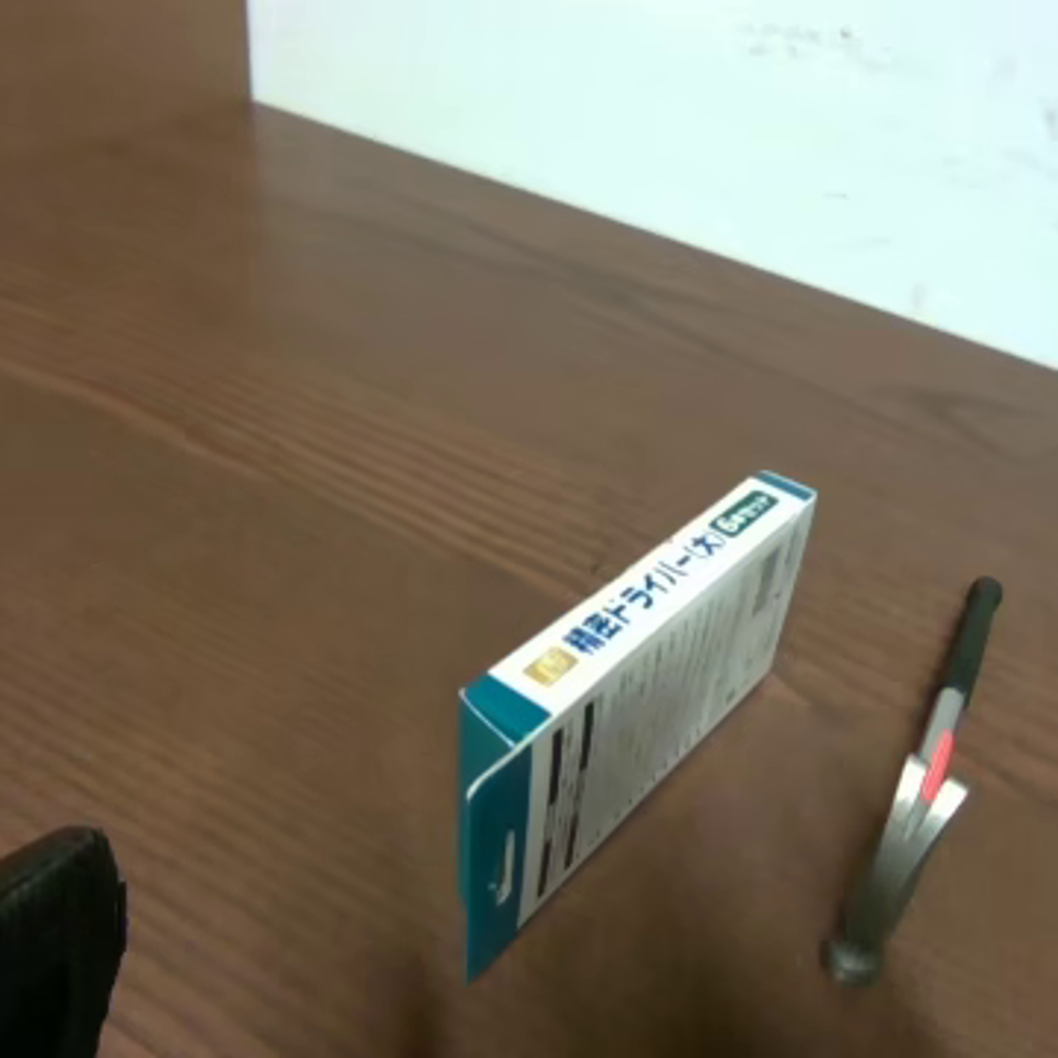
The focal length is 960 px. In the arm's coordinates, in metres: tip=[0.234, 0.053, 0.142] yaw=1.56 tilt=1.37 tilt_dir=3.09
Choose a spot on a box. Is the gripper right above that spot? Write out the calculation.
Box: at (618, 686)
Going straight down, the gripper lands: below the image
Offset right in the image ≈ 0.007 m
Offset up in the image ≈ 0.104 m
Image right, in the arm's axes = (cos(yaw), sin(yaw)) = (cos(1.56), sin(1.56)) = (0.011, 1.000)
Image up, in the arm's axes = (-sin(yaw), cos(yaw)) = (-1.000, 0.011)
Move = offset right * image right + offset up * image up = 0.007 * (0.011, 1.000) + 0.104 * (-1.000, 0.011) = (-0.104, 0.008) m
Target = tip + move = (0.234, 0.053) + (-0.104, 0.008) = (0.130, 0.061) m
Length of the move = sqrt((-0.104)^2 + 0.008^2) = 0.104 m
Lined up (within 0.02 m)? 0.104 >= 0.02, so no
